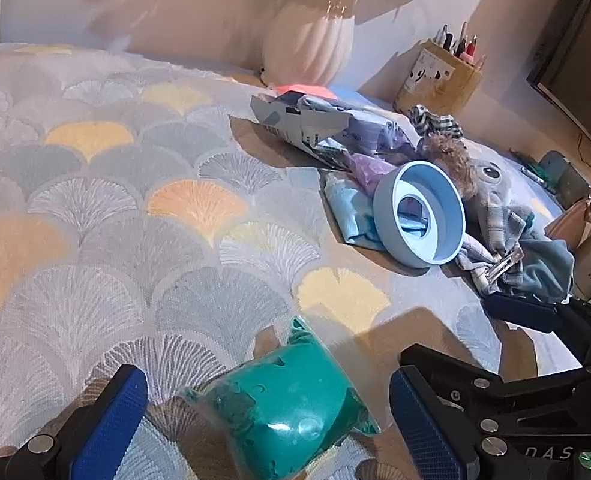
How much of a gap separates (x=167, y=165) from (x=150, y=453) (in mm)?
162

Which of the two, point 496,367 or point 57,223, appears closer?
point 57,223

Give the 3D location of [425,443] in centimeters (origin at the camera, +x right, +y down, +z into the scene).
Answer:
(3.6, 5.4, 8.4)

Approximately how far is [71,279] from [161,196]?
72mm

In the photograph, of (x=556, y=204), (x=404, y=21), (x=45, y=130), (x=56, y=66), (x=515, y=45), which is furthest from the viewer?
(x=556, y=204)

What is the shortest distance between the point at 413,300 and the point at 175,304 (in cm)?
13.3

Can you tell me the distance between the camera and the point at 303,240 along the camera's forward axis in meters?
0.205

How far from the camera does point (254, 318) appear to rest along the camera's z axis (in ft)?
0.509

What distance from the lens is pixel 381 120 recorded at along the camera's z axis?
26.2 centimetres

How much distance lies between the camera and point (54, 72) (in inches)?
9.07

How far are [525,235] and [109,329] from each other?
0.982 feet

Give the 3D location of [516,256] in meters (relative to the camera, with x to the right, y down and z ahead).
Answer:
(0.173, 0.009, 0.250)

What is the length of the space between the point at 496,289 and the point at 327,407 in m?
0.200

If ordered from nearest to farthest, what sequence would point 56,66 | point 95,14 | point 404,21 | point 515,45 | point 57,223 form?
point 57,223 < point 56,66 < point 95,14 < point 404,21 < point 515,45

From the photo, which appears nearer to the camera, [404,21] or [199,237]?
[199,237]

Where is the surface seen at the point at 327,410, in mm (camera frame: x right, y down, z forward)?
(11, 54, 107)

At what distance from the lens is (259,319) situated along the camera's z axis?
156 mm

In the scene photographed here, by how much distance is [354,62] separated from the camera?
1.541 feet

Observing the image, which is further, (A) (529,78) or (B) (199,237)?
(A) (529,78)

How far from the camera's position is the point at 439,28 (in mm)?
456

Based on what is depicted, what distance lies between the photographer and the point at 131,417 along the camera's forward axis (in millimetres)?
92

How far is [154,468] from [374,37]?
523mm

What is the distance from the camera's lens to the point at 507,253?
0.253 metres
